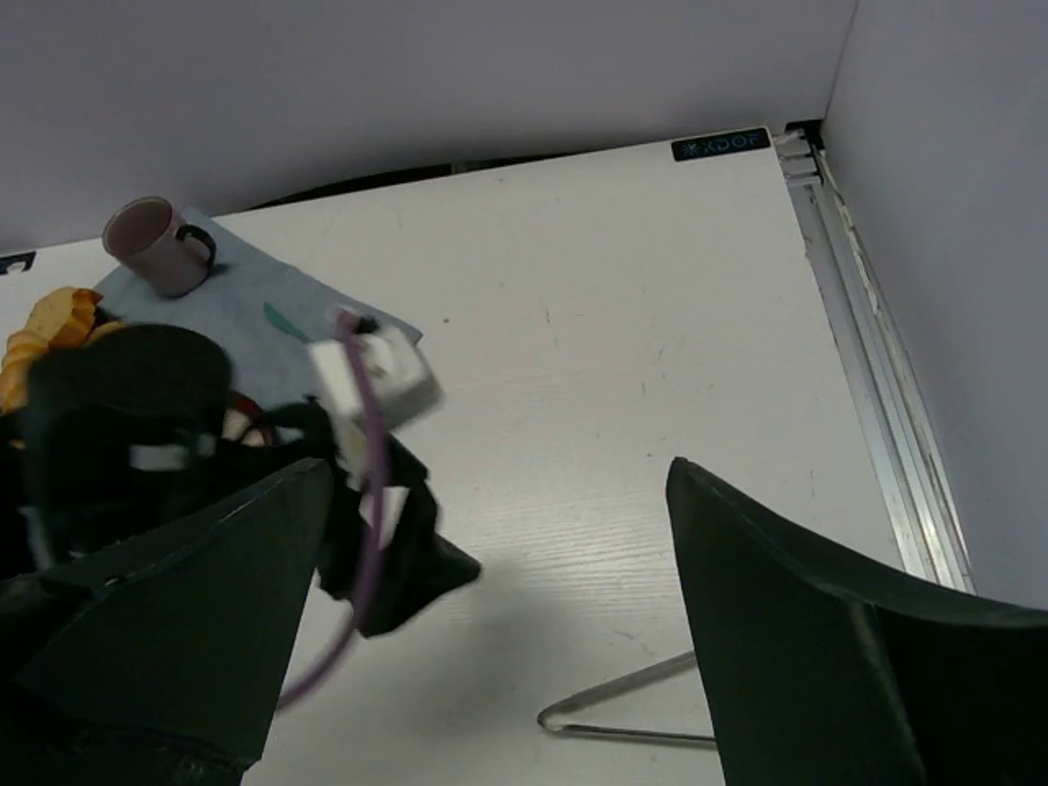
The estimated width of the cup is 8.5 cm.
